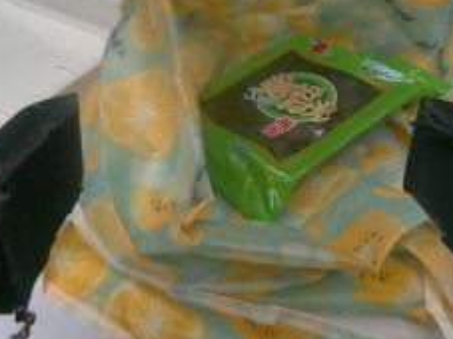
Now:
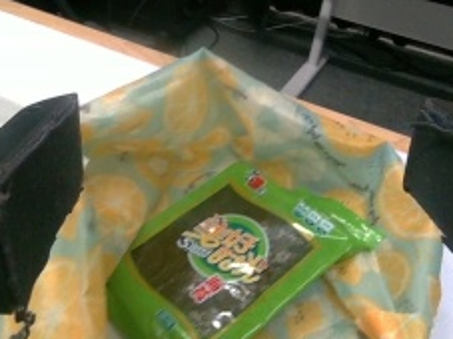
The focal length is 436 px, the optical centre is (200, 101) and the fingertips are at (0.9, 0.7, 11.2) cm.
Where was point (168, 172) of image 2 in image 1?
[230, 43]
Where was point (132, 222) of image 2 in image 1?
[201, 74]
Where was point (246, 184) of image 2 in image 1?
[309, 49]
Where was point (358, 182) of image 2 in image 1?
[426, 40]
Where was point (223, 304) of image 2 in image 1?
[296, 136]
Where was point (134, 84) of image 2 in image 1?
out of view
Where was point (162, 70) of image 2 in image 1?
out of view
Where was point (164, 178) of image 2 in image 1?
[227, 47]
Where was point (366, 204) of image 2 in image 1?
[433, 61]
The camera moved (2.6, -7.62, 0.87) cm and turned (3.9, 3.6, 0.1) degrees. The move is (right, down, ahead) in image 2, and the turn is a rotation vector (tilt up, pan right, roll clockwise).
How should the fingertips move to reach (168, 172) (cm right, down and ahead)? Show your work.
Same point in image 1: (230, 43)
Lens distortion: small
Corrected for the turn = (230, 43) rotated by (-3.9, -3.6, -0.1) degrees = (202, 73)
Disparity in y = 73 - 172 = -99 px
Pixels from centre = 73 - 101 = -28 px
Depth = (focal length · move down - pixels from centre · move ahead) / disparity = (436 · (-7.62) - (-28) · 0.87) / (-99) = (-3322.32 - (-24.36)) / (-99) = -3297.96 / (-99) = 33.3 cm
Right of the camera = (x - centre x) · depth / focal length = (168 - 200) · 33.3 / 436 = -2.4 cm
Down from the camera = (y - centre y) · depth / focal length = (172 - 101) · 33.3 / 436 = 5.4 cm
From the fingertips = (right, down, depth) - fingertips = (-2.4, 5.4, 33.3) - (0.9, 0.7, 11.2) = (-3.3, 4.7, 22.1) cm
Would the fingertips close on that exact spot? no
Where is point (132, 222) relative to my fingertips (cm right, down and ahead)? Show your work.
Same point in image 1: (201, 74)
Lens distortion: small
Corrected for the turn = (201, 74) rotated by (-3.9, -3.6, -0.1) degrees = (174, 104)
Disparity in y = 104 - 222 = -118 px
Pixels from centre = 104 - 101 = 3 px
Depth = (focal length · move down - pixels from centre · move ahead) / disparity = (436 · (-7.62) - 3 · 0.87) / (-118) = (-3322.32 - 2.61) / (-118) = -3324.93 / (-118) = 28.2 cm
Right of the camera = (x - centre x) · depth / focal length = (132 - 200) · 28.2 / 436 = -4.4 cm
Down from the camera = (y - centre y) · depth / focal length = (222 - 101) · 28.2 / 436 = 7.8 cm
From the fingertips = (right, down, depth) - fingertips = (-4.4, 7.8, 28.2) - (0.9, 0.7, 11.2) = (-5.3, 7.1, 17.0) cm
Would the fingertips close on that exact spot? no
